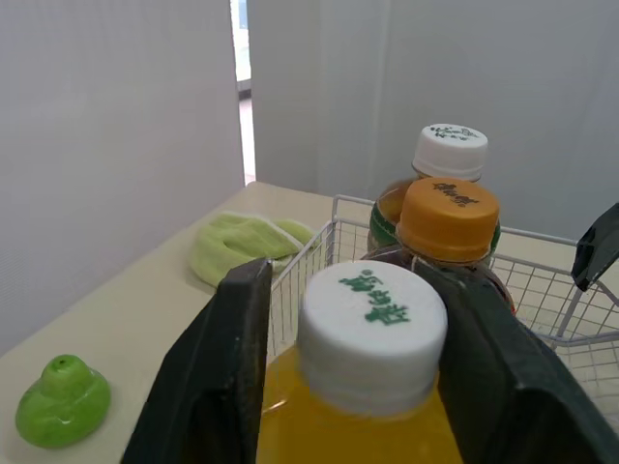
I'd like the distance from the camera to the spot at (76, 165). (Unit: centimeters) Tell me briefly.
55.3 cm or so.
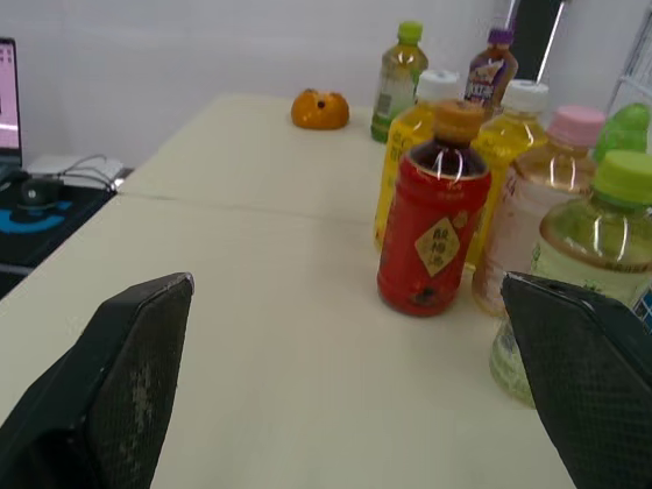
I'd like the distance from the camera to the spot at (574, 112). (Unit: centimeters) Tell me briefly.
28.3 cm or so.
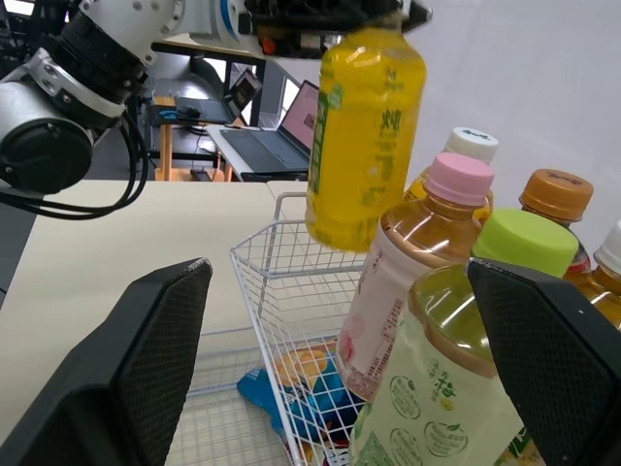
I'd like the distance from the camera to the spot at (473, 275). (Unit: centimeters) Tell me briefly.
10.3 cm or so.
